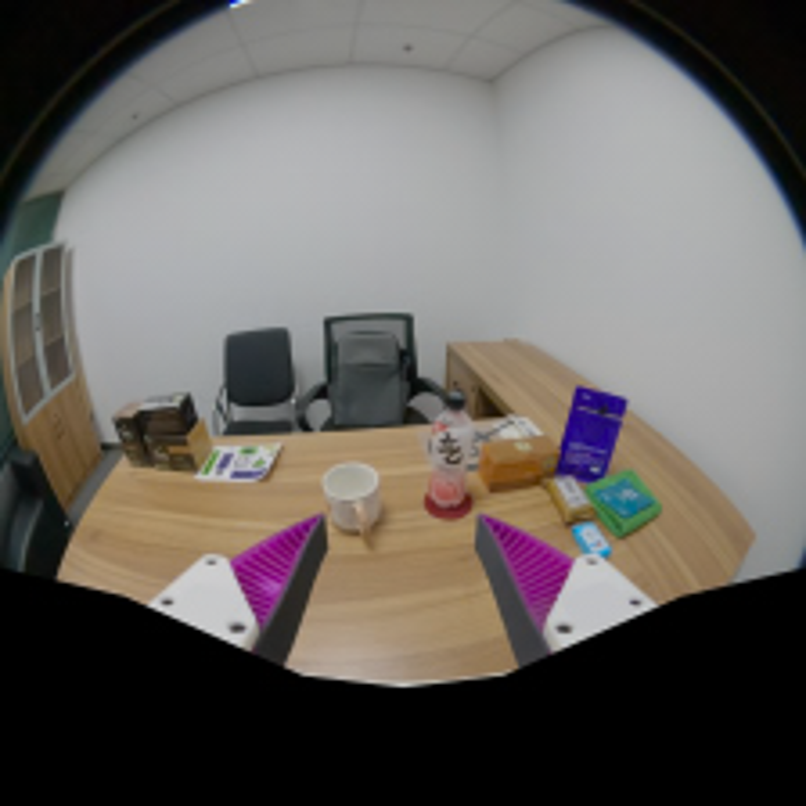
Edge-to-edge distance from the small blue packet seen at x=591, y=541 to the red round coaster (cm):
19 centimetres
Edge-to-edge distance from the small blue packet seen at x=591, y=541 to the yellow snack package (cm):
2 centimetres
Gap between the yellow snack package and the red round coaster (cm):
16 centimetres
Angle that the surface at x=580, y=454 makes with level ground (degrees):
76°
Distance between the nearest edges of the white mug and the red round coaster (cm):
9 centimetres
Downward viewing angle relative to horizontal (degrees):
26°
